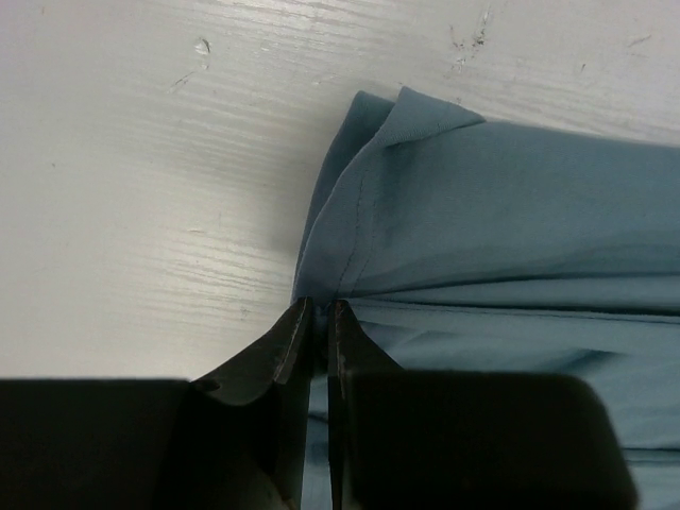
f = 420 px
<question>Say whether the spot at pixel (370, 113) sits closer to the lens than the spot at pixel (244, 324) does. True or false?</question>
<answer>True.</answer>
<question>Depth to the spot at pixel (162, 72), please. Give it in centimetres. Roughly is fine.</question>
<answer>~14 centimetres.</answer>
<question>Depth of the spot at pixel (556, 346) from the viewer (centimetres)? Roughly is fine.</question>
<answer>~19 centimetres.</answer>
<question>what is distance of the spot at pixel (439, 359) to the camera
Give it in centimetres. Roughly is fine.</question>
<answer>~19 centimetres.</answer>
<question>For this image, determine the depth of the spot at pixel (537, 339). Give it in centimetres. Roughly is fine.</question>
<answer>~19 centimetres.</answer>
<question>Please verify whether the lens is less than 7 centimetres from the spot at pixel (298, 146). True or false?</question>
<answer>False.</answer>
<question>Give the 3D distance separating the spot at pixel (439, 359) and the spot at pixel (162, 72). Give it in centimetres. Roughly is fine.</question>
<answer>~16 centimetres.</answer>
